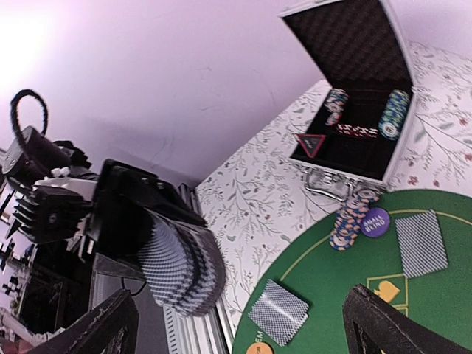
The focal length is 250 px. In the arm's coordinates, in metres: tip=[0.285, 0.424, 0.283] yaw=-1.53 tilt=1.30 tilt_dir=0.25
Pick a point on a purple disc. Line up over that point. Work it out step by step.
Purple disc: at (376, 223)
Spot straight below the gripper: (367, 334)
Error right in the picture ≈ 0.055 m
Error up in the picture ≈ 0.149 m
Picture right, in the arm's axes = (cos(yaw), sin(yaw)) = (cos(-1.53), sin(-1.53)) = (0.041, -0.999)
Picture up, in the arm's axes = (-sin(yaw), cos(yaw)) = (0.999, 0.041)
Move = error right × picture right + error up × picture up = 0.055 × (0.041, -0.999) + 0.149 × (0.999, 0.041) = (0.151, -0.049) m
New position = tip + move = (0.285, 0.424) + (0.151, -0.049) = (0.436, 0.375) m
Length of the move = √(0.151² + (-0.049)²) = 0.159 m
Lined up to begin with (within 0.02 m)? 0.159 ≥ 0.02, so no
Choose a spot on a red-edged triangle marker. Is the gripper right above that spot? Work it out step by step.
Red-edged triangle marker: at (310, 141)
Spot straight below the gripper: (367, 334)
Error right in the picture ≈ 0.004 m
Error up in the picture ≈ 0.354 m
Picture right, in the arm's axes = (cos(yaw), sin(yaw)) = (cos(-1.53), sin(-1.53)) = (0.041, -0.999)
Picture up, in the arm's axes = (-sin(yaw), cos(yaw)) = (0.999, 0.041)
Move = error right × picture right + error up × picture up = 0.004 × (0.041, -0.999) + 0.354 × (0.999, 0.041) = (0.354, 0.011) m
New position = tip + move = (0.285, 0.424) + (0.354, 0.011) = (0.639, 0.435) m
Length of the move = √(0.354² + 0.011²) = 0.354 m
Lined up (within 0.02 m)? 0.354 ≥ 0.02, so no
